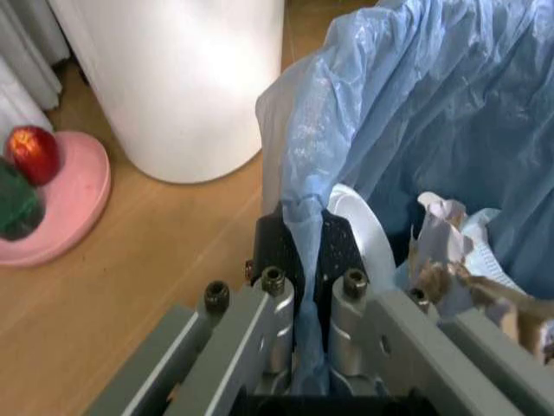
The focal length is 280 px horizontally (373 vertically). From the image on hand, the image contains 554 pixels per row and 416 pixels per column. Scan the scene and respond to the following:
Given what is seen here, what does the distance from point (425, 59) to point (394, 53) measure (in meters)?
0.026

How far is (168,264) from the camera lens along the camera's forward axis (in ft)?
1.465

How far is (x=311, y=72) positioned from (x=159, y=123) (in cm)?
36.1

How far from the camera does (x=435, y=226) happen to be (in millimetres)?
205

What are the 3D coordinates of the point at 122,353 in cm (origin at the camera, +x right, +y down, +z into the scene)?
(-21.5, 15.1, 38.9)

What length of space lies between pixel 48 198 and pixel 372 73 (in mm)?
571

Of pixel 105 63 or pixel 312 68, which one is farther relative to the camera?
pixel 105 63

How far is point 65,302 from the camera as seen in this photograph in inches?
16.42

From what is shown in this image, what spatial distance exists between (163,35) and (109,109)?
174 millimetres

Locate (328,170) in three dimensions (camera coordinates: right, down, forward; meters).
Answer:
(0.022, -0.012, 0.116)

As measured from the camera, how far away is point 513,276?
7.94 inches

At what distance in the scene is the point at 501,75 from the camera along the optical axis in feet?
0.549

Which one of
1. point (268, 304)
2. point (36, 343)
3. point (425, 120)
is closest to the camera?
point (268, 304)

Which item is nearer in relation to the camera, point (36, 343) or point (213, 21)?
point (213, 21)

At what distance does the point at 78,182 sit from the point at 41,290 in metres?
0.152

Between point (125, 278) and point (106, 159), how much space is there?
178 mm

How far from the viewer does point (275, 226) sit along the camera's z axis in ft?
0.388

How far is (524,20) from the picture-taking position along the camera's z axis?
0.149 metres

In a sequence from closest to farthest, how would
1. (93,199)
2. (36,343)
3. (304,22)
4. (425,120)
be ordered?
(425,120) < (36,343) < (93,199) < (304,22)

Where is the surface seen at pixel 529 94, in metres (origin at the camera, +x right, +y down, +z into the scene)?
(0.152, -0.051, 0.167)

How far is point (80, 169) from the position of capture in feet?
1.685

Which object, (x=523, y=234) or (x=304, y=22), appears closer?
(x=523, y=234)

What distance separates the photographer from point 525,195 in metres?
0.187
